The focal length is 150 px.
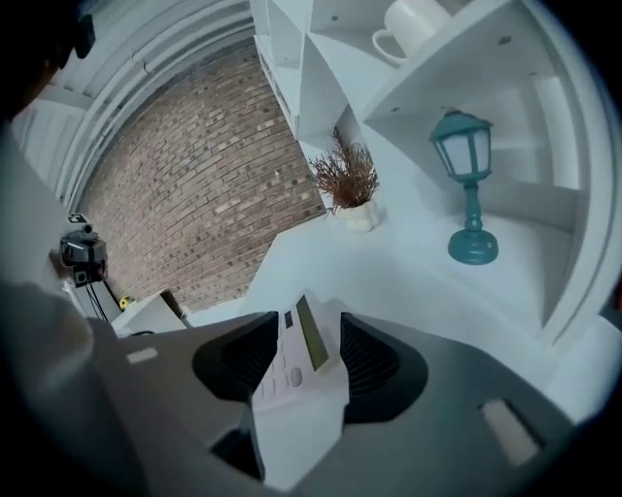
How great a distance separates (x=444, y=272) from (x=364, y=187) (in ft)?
0.911

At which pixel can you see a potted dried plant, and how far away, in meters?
(350, 187), 0.364 meters

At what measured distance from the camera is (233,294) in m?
1.207

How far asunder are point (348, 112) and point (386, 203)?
70.7 centimetres

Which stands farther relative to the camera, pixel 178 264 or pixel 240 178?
pixel 178 264

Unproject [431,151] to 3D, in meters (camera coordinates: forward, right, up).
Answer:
(0.218, 0.240, 0.185)

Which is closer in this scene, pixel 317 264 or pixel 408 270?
pixel 408 270

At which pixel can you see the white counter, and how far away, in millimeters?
[418,292], 150 millimeters

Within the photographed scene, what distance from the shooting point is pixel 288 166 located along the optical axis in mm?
958

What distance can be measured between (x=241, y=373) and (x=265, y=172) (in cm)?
110.4

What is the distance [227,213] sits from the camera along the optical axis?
1.002 m

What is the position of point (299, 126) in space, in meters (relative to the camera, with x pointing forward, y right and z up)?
(0.641, -0.062, 0.607)

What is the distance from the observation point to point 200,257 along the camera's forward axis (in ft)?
3.525

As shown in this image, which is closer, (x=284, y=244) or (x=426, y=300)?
(x=426, y=300)

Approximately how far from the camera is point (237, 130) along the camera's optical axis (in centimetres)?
83.6

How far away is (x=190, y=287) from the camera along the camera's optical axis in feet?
3.755

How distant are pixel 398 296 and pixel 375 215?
292 millimetres

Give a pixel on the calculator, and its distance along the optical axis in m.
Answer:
[296, 352], 0.142 m

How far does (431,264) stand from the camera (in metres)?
0.177

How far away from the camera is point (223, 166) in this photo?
2.954 feet

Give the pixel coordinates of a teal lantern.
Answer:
(468, 195)
